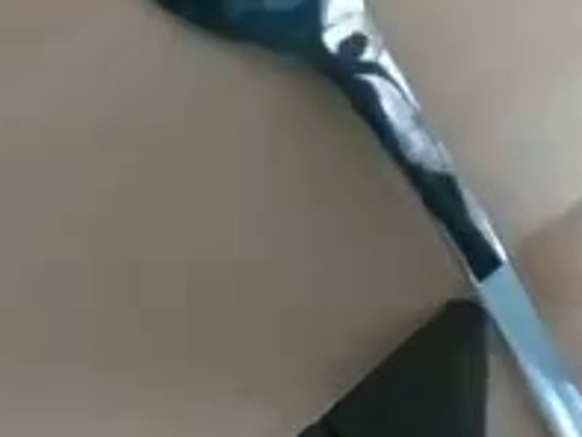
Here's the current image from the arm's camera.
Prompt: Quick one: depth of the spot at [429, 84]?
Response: The spot at [429, 84] sits about 9.2 centimetres away.

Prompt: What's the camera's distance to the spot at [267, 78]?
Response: About 8.8 centimetres from the camera.

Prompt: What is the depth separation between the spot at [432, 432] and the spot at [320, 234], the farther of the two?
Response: Depth difference is 2.0 centimetres.

